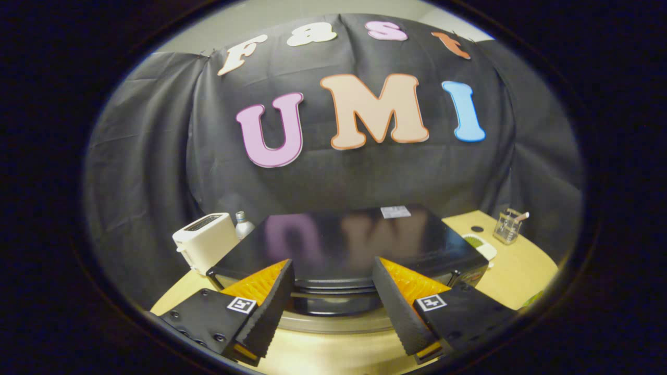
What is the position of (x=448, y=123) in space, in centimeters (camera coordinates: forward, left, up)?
(50.0, -42.9, 31.5)

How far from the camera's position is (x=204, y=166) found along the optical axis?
0.617 m

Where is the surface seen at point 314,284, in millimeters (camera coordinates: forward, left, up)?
(139, 22, -97)

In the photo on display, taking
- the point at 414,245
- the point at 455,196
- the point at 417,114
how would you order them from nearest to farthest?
the point at 414,245 → the point at 417,114 → the point at 455,196

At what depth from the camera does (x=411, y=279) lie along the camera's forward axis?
0.099m

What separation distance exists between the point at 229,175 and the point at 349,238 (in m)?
0.662

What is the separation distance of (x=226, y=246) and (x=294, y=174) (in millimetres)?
378

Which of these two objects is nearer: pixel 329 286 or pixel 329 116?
pixel 329 286

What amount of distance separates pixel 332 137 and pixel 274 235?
43.6cm

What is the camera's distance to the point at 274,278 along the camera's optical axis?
0.104 meters

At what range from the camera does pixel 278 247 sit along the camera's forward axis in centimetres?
20.4

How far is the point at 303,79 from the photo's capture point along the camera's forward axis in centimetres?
49.1

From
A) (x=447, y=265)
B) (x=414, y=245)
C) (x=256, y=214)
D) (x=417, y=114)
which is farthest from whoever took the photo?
(x=256, y=214)

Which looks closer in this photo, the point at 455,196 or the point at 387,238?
the point at 387,238

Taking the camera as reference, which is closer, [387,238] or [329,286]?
[329,286]

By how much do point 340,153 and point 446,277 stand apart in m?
0.524

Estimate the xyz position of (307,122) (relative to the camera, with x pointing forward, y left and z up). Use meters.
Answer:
(0.544, 0.106, 0.289)

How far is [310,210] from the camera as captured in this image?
0.662m

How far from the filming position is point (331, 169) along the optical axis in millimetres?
594

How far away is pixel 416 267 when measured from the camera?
0.141 metres

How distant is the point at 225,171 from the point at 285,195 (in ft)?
1.028

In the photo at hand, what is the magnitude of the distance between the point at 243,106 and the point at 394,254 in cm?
77.6

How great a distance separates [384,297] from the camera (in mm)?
100
